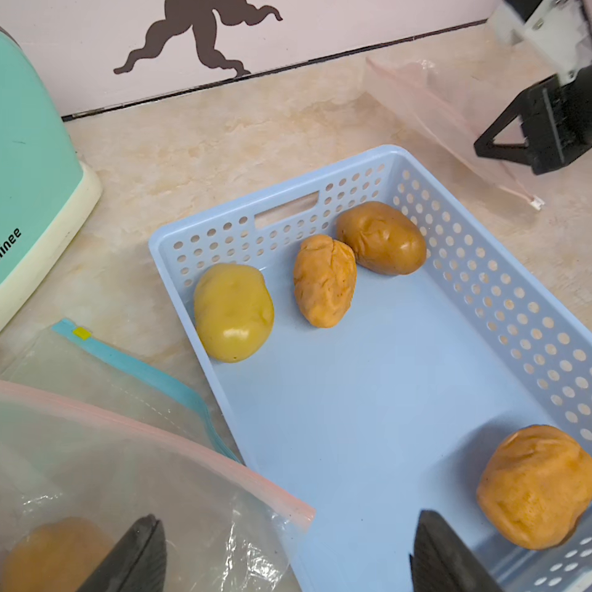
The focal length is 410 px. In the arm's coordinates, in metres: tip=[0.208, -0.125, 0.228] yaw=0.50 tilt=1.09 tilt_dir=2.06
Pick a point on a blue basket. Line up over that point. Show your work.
Blue basket: pixel (374, 409)
Where the gripper would land: (278, 591)
Error right in the image ≈ 0.079 m
Error up in the image ≈ 0.118 m
Image right, in the arm's axes = (cos(yaw), sin(yaw)) = (cos(0.50), sin(0.50)) = (0.878, 0.479)
Image up, in the arm's axes = (-sin(yaw), cos(yaw)) = (-0.479, 0.878)
Move = error right × image right + error up × image up = 0.079 × (0.878, 0.479) + 0.118 × (-0.479, 0.878) = (0.013, 0.141) m
Target = tip + move = (0.208, -0.125) + (0.013, 0.141) = (0.221, 0.016) m
Distance to move = √(0.013² + 0.141²) = 0.142 m
Lined up to begin with (within 0.02 m)? 0.142 ≥ 0.02, so no
